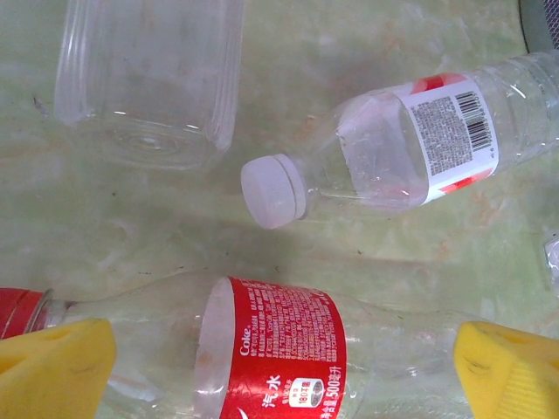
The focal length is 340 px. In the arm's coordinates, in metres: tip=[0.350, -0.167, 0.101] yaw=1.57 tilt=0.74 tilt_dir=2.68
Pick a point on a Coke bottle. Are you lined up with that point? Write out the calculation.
Coke bottle: at (271, 349)
Going straight down, the gripper lands at: (249, 301)
Error right in the picture ~ 0.006 m
Error up in the picture ~ -0.016 m
Picture right, in the arm's axes = (cos(yaw), sin(yaw)) = (cos(1.57), sin(1.57)) = (0.001, 1.000)
Picture up, in the arm's axes = (-sin(yaw), cos(yaw)) = (-1.000, 0.001)
Move = error right * picture right + error up * picture up = 0.006 * (0.001, 1.000) + (-0.016) * (-1.000, 0.001) = (0.016, 0.006) m
Goal = tip + move = (0.350, -0.167) + (0.016, 0.006) = (0.366, -0.161) m
Distance to move = sqrt(0.016**2 + 0.006**2) = 0.017 m
Lined up (within 0.02 m)? 0.017 < 0.02, so yes
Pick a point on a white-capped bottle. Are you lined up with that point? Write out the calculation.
White-capped bottle: at (393, 148)
Going straight down, the gripper lands at: (249, 301)
Error right in the picture ~ 0.063 m
Error up in the picture ~ 0.064 m
Picture right, in the arm's axes = (cos(yaw), sin(yaw)) = (cos(1.57), sin(1.57)) = (0.001, 1.000)
Picture up, in the arm's axes = (-sin(yaw), cos(yaw)) = (-1.000, 0.001)
Move = error right * picture right + error up * picture up = 0.063 * (0.001, 1.000) + 0.064 * (-1.000, 0.001) = (-0.064, 0.063) m
Goal = tip + move = (0.350, -0.167) + (-0.064, 0.063) = (0.286, -0.104) m
Distance to move = sqrt((-0.064)**2 + 0.063**2) = 0.090 m
Lined up (within 0.02 m)? 0.090 >= 0.02, so no
